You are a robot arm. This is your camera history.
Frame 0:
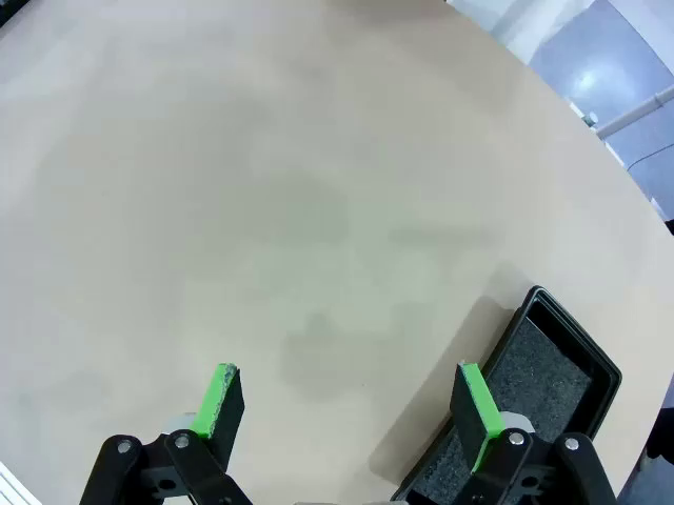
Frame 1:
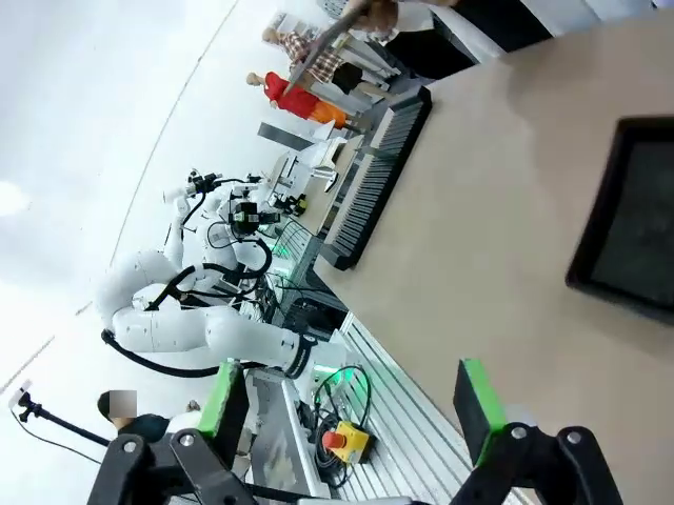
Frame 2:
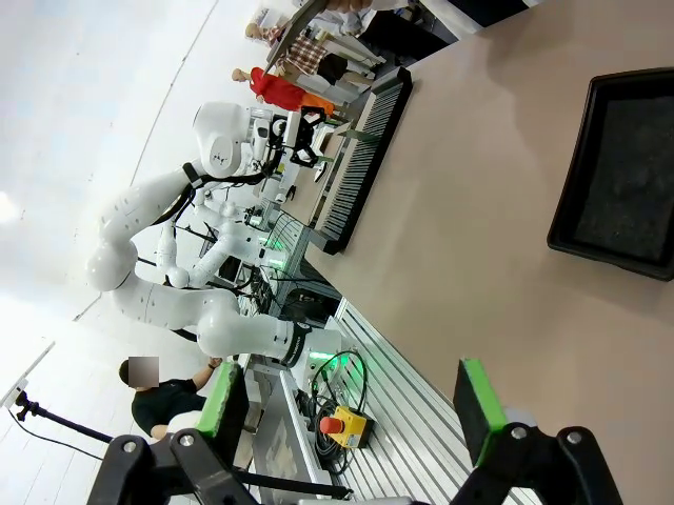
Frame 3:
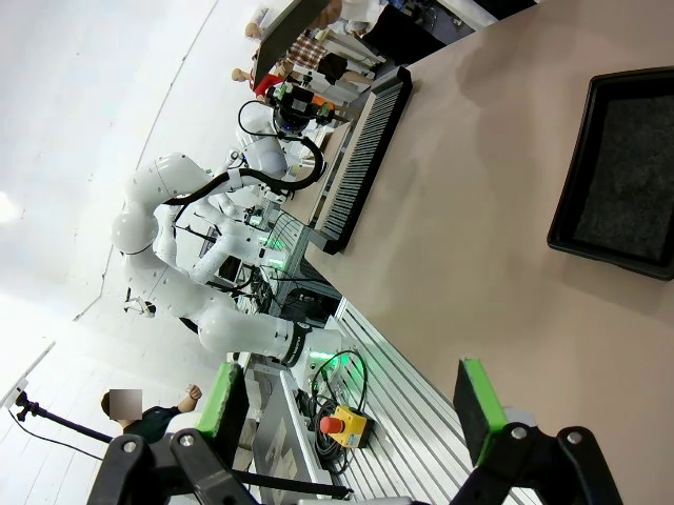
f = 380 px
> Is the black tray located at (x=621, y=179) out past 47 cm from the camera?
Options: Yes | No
No
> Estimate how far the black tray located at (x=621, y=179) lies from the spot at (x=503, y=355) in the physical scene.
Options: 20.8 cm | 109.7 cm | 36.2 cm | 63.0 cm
20.8 cm
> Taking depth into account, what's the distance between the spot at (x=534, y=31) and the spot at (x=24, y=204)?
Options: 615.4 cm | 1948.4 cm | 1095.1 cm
615.4 cm
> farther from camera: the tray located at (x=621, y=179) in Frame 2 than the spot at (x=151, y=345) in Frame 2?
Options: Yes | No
No
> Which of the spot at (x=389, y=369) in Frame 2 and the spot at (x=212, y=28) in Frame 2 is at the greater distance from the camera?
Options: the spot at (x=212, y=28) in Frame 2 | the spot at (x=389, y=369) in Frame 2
the spot at (x=212, y=28) in Frame 2
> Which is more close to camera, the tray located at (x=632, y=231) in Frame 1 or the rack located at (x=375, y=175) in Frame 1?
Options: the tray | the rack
the tray
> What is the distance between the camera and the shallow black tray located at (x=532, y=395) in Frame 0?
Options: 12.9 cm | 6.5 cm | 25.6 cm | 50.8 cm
25.6 cm
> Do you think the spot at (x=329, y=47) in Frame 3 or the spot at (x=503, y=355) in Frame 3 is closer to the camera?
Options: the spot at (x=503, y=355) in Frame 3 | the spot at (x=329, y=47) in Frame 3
the spot at (x=503, y=355) in Frame 3
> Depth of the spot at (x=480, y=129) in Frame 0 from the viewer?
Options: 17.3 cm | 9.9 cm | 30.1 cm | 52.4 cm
30.1 cm
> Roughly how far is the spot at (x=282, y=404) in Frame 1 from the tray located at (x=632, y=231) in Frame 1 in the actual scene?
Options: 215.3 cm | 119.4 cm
119.4 cm
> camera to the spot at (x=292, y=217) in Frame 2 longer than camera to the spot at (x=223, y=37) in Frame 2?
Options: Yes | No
No
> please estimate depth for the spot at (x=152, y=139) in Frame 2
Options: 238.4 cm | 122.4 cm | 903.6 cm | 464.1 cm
464.1 cm
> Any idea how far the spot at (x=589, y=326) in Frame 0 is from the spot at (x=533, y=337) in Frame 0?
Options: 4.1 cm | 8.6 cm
8.6 cm
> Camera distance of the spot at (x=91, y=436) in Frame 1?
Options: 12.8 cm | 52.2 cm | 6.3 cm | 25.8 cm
52.2 cm
